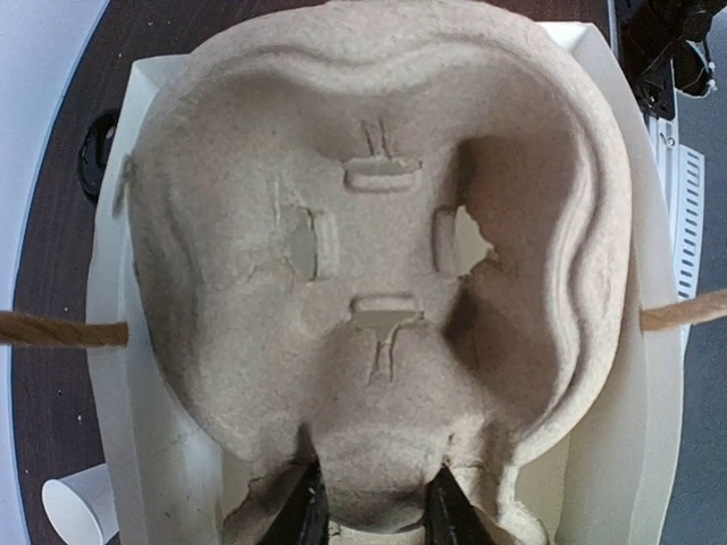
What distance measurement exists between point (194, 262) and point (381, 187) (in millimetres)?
53

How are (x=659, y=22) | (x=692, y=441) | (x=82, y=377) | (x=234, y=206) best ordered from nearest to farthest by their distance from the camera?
1. (x=234, y=206)
2. (x=659, y=22)
3. (x=692, y=441)
4. (x=82, y=377)

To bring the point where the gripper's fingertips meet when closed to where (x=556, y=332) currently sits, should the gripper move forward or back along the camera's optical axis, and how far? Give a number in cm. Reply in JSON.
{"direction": "back", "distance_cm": 2.1}

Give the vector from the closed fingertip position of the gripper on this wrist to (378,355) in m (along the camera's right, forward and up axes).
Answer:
(0.000, 0.007, 0.034)

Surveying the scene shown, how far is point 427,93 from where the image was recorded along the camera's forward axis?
0.066m

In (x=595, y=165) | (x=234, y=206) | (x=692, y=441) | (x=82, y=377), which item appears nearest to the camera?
(x=595, y=165)

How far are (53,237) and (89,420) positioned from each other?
23.8 cm

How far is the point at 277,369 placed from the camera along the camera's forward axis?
0.317 feet

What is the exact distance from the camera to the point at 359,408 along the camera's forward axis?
86 millimetres

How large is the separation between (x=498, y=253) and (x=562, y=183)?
0.089 feet

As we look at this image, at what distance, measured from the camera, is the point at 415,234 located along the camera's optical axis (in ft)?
0.353

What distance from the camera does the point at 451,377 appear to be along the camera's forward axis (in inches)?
3.75

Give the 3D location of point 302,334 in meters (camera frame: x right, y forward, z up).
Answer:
(-0.020, 0.108, -0.015)

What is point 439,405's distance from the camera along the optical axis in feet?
0.290

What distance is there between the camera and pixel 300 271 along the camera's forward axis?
0.356ft

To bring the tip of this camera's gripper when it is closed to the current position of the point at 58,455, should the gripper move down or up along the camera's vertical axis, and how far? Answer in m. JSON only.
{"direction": "down", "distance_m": 0.187}

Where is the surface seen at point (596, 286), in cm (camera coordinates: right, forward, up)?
(4.4, 6.6, -0.1)

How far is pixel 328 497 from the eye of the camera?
83 millimetres

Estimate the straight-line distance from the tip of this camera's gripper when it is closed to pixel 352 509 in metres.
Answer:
0.011

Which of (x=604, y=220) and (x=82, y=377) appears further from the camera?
(x=82, y=377)

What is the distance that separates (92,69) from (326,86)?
0.566 metres

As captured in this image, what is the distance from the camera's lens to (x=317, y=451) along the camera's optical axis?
8.2 centimetres

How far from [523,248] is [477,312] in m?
0.031

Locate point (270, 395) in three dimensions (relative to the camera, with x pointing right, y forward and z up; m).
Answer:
(-0.026, 0.092, -0.028)

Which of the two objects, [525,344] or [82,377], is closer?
[525,344]
